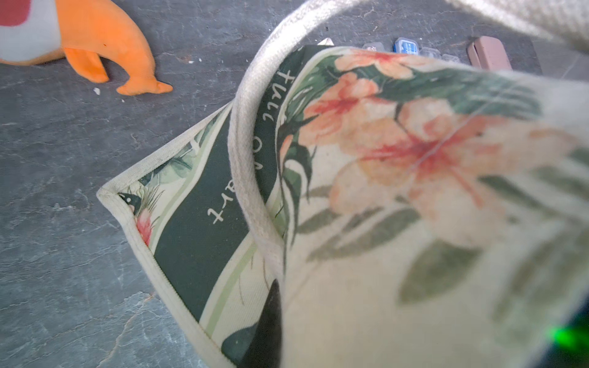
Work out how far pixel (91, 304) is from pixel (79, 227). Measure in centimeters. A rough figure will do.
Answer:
8cm
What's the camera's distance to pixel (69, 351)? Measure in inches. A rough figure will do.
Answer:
9in
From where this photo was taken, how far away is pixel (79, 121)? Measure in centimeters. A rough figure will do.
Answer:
27cm
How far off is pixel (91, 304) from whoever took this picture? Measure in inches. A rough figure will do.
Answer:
9in
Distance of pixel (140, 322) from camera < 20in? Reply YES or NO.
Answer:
YES
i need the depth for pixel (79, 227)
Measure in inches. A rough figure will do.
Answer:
10in
